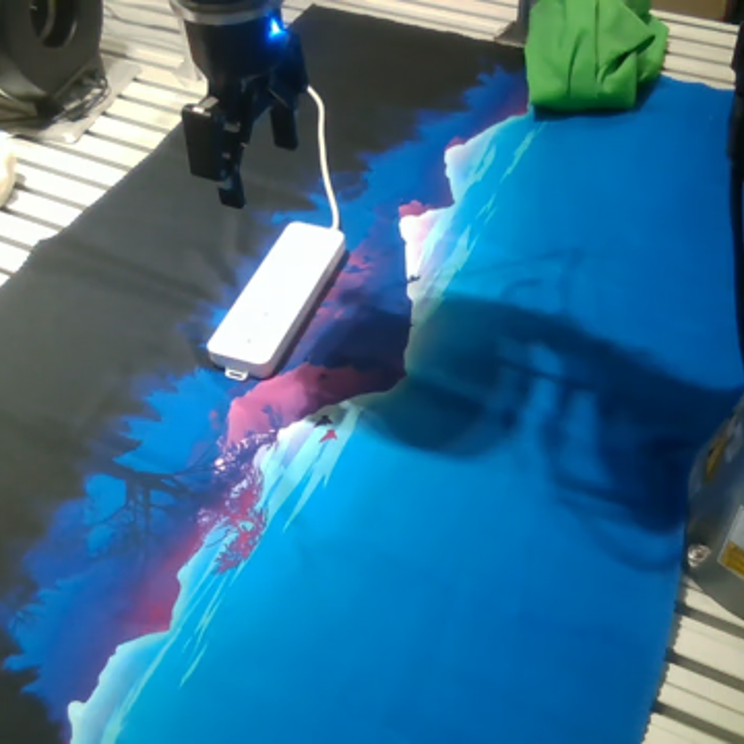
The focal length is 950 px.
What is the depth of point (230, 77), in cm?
72.3
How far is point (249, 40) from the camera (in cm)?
70.4
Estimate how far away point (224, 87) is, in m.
0.73
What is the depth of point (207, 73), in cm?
72.8
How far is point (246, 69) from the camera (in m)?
0.72
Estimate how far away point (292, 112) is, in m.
0.83
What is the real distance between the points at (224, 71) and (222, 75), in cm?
0.5
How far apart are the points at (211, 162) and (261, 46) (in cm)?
9.6
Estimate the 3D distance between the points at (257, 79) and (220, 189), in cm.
9.3
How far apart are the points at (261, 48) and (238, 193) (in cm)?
12.5
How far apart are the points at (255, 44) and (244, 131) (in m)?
0.07
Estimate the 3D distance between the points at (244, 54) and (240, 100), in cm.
4.6
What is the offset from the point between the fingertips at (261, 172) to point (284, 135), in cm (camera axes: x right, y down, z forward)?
1.8, -3.6, 1.5
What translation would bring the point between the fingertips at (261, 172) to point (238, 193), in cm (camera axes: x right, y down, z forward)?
-1.3, 2.6, -4.4
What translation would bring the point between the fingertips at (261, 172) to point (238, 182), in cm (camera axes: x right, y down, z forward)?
-1.2, 1.9, -4.9
